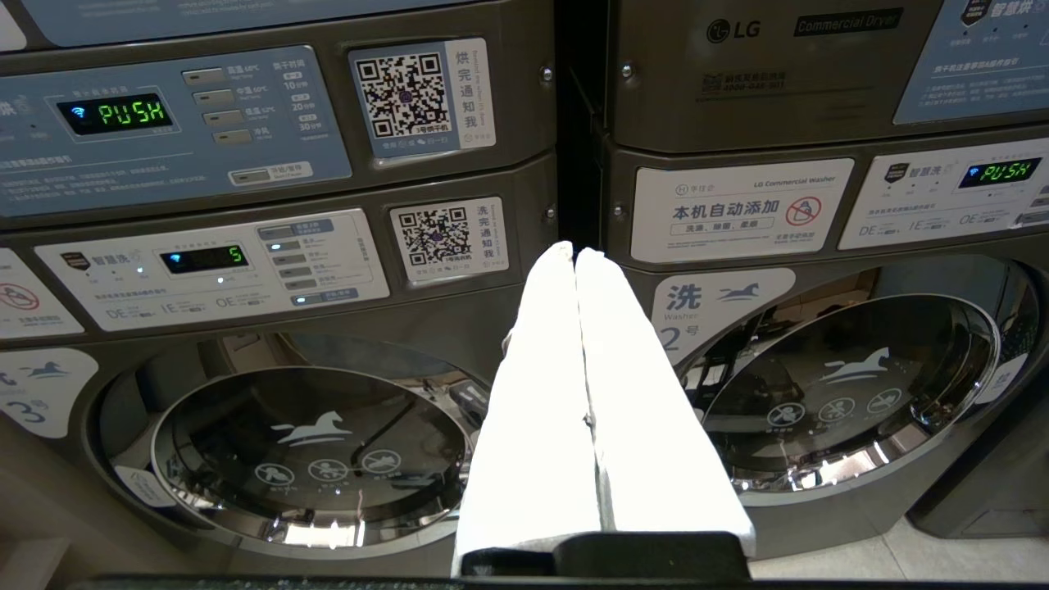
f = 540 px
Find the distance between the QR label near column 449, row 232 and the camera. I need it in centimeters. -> 50.6 centimeters
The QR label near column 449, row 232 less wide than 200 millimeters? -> Yep
